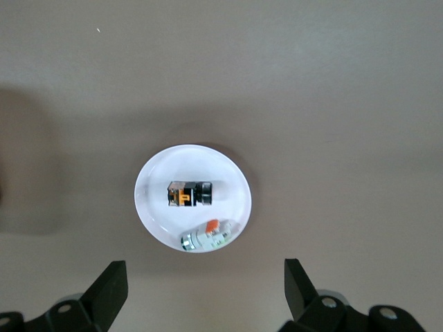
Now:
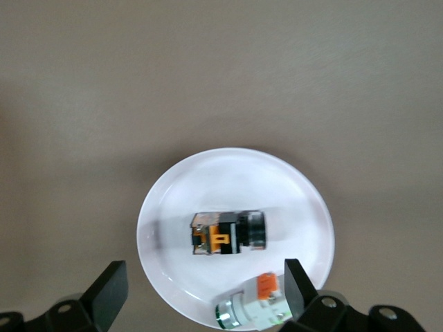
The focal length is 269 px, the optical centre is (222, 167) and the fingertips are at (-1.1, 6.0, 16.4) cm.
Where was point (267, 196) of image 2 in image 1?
[216, 173]
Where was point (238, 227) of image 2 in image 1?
[195, 191]
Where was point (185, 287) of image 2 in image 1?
[163, 226]
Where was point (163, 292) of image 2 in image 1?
[149, 228]
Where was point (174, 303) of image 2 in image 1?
[156, 235]
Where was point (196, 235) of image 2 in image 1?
[170, 194]
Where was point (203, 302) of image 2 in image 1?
[174, 235]
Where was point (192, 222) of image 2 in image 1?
[168, 187]
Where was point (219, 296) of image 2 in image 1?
[184, 232]
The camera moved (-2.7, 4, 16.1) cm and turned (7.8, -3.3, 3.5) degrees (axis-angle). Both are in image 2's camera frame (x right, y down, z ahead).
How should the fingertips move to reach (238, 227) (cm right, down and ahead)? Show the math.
In image 1: (195, 191)
Lens distortion: small
With the camera's turn undone = (195, 191) rotated by (-7.8, 3.3, -3.5) degrees = (213, 230)
Parallax in x = 213 − 238 = -25 px
Pixels from centre = 213 − 222 = -9 px
Depth = (focal length × move right − pixels from centre × move ahead) / parallax = (269 × (-2.7) − (-9) × 16.1) / (-25) = (-726.3 − (-144.9)) / (-25) = -581.4 / (-25) = 23.3 cm
Right of the camera = (x − centre x) × depth / focal length = (238 − 222) × 23.3 / 269 = 1.4 cm
Down from the camera = (y − centre y) × depth / focal length = (227 − 167) × 23.3 / 269 = 5.2 cm
Offset = (right, down, depth) − fingertips = (1.4, 5.2, 23.3) − (-1.1, 6.0, 16.4) = (2.5, -0.8, 6.9) cm
Between the fingers? no
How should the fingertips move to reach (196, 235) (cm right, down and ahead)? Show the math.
In image 1: (170, 194)
Lens distortion: small
With the camera's turn undone = (170, 194) rotated by (-7.8, 3.3, -3.5) degrees = (188, 234)
Parallax in x = 188 − 196 = -8 px, too small to triangulate
Depth ≈ 23.4 cm
Right of the camera = (x − centre x) × depth / focal length = (196 − 222) × 23.4 / 269 = -2.3 cm
Down from the camera = (y − centre y) × depth / focal length = (235 − 167) × 23.4 / 269 = 5.9 cm
Offset = (right, down, depth) − fingertips = (-2.3, 5.9, 23.4) − (-1.1, 6.0, 16.4) = (-1.2, -0.1, 7.0) cm
Between the fingers? no
